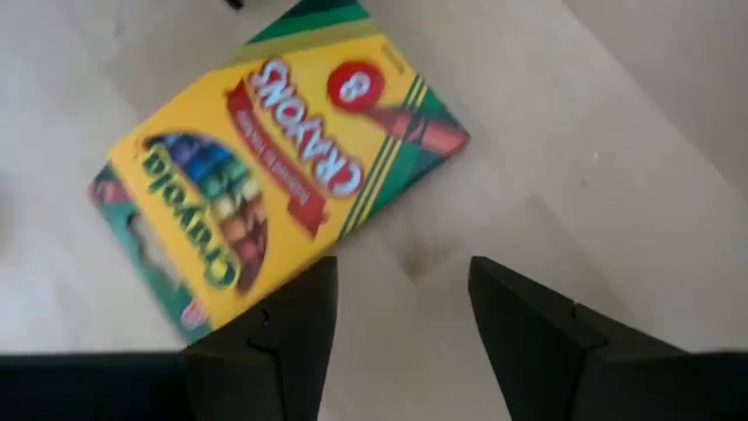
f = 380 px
| Euclidean distance to the box at (292, 142) from fingertips | 5.6 cm |
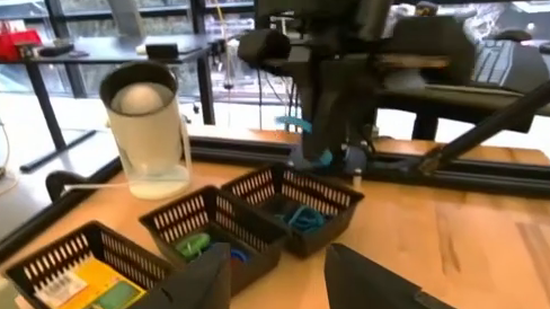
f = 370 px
| Euclidean distance to the black basket at (278, 188) from fingertips | 44.9 cm |
